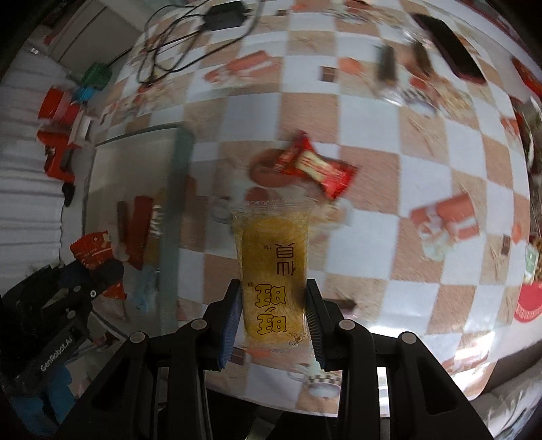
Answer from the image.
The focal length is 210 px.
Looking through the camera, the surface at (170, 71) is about 0.235 metres away.
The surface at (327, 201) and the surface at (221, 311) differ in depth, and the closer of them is the surface at (221, 311).
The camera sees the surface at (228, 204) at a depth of 0.215 metres.
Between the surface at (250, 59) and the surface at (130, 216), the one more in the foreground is the surface at (250, 59).
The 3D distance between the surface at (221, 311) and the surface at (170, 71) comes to 0.360 metres.
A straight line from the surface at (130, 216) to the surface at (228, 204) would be 0.154 metres long.
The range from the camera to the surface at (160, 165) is 0.232 metres.
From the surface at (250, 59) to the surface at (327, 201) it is 0.214 metres.
